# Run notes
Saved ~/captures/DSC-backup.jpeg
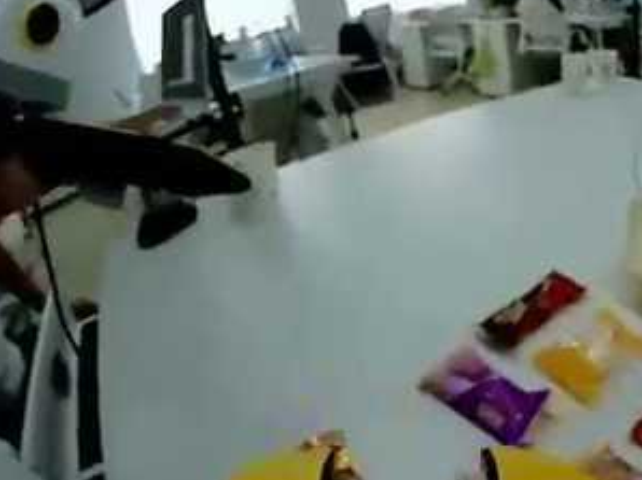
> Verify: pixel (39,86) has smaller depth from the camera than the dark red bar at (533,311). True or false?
true
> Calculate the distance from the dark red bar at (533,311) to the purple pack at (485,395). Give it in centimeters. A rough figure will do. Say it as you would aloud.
nine centimetres
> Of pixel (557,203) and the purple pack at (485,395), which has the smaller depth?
the purple pack at (485,395)
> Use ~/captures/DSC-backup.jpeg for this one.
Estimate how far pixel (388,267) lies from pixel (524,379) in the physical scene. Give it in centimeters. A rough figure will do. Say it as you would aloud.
eighteen centimetres
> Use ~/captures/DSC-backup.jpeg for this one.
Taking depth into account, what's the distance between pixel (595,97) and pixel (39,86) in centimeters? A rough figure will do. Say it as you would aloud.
ninety-four centimetres
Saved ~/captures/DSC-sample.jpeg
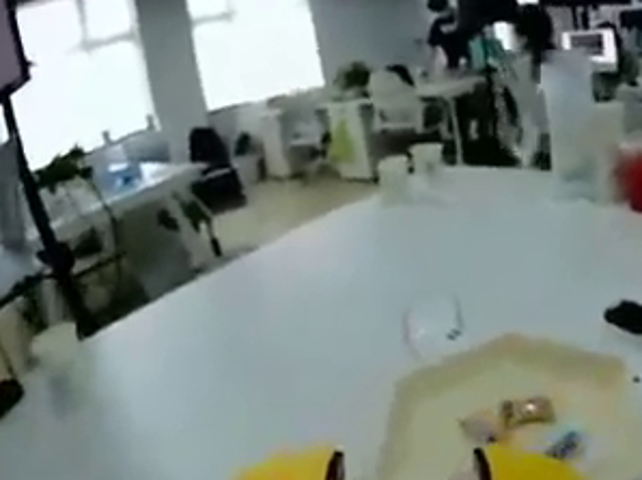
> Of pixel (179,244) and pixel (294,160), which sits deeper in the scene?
pixel (294,160)
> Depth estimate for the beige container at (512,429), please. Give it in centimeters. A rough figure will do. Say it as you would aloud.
thirty-two centimetres
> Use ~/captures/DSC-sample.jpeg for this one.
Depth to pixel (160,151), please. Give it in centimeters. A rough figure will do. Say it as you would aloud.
four hundred seventy-eight centimetres
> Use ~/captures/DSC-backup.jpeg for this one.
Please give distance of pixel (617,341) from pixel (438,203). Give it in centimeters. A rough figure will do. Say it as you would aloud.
thirty centimetres
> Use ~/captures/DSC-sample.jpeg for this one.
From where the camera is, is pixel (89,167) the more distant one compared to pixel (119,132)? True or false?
false
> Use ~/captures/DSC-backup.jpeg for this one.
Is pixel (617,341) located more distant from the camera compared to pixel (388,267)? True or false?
false
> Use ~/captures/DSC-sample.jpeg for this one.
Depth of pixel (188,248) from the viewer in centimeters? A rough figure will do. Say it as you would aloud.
two hundred sixty-eight centimetres
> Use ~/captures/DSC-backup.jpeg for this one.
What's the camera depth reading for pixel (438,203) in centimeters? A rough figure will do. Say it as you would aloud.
fifty-one centimetres
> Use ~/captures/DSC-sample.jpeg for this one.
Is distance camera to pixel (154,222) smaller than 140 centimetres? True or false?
false
